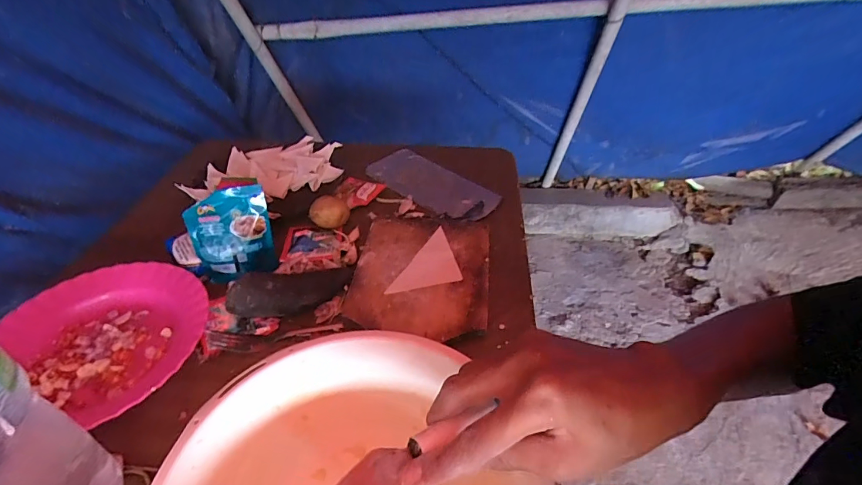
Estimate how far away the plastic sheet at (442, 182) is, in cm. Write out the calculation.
Edges: (377, 160), (487, 215)
Actual span ≈ 19.7 cm
Span in the image = √((487 − 377)² + (215 − 160)²) = 123 px
Focal length ≈ 430 px
Distance = focal length × actual span / span in the image = 430 × 19.7 / 123 = 68.9 cm
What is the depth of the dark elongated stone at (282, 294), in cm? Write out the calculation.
Edges: (227, 290), (351, 281)
Actual span ≈ 14.2 cm
Span in the image = √((351 − 227)² + (290 − 281)²) = 124 px
Distance = focal length × actual span / span in the image = 430 × 14.2 / 124 = 49.2 cm
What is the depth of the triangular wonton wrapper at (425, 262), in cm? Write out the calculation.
Edges: (442, 227), (385, 294)
Actual span ≈ 11.1 cm
Span in the image = √((442 − 385)² + (294 − 227)²) = 88 px
Distance = focal length × actual span / span in the image = 430 × 11.1 / 88 = 54.2 cm
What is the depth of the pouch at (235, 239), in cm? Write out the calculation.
Edges: (218, 188), (240, 276)
Actual span ≈ 10.9 cm
Span in the image = √((240 − 218)² + (276 − 188)²) = 91 px
Distance = focal length × actual span / span in the image = 430 × 10.9 / 91 = 51.5 cm
